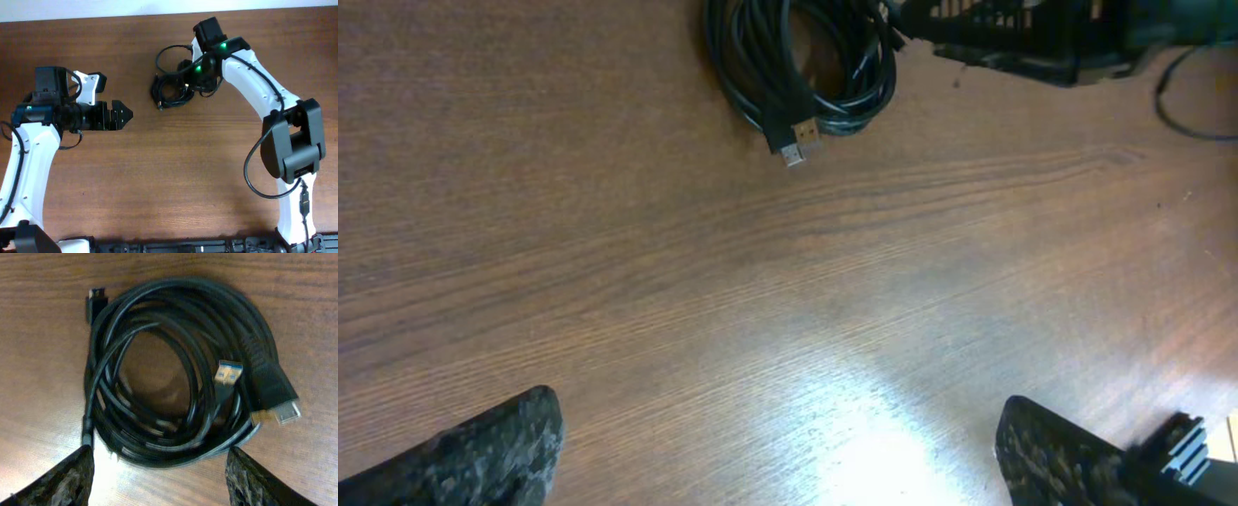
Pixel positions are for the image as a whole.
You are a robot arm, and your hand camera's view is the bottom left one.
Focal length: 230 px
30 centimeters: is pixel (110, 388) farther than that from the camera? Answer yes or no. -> no
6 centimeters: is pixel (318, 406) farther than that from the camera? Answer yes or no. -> yes
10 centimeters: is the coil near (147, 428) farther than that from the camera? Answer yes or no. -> yes
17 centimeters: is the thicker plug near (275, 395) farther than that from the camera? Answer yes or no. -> no
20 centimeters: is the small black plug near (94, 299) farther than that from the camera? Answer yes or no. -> no
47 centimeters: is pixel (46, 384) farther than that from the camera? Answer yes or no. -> no
